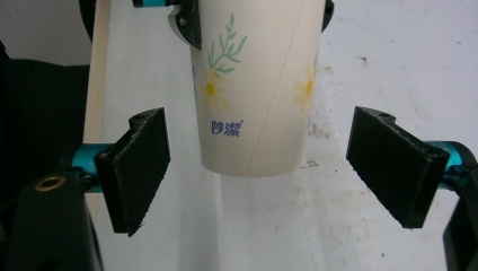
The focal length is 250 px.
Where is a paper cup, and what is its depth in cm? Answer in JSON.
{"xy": [254, 67], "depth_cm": 9.1}
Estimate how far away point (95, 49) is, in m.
0.21
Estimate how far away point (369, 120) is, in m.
0.09
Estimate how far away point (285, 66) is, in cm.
9.3
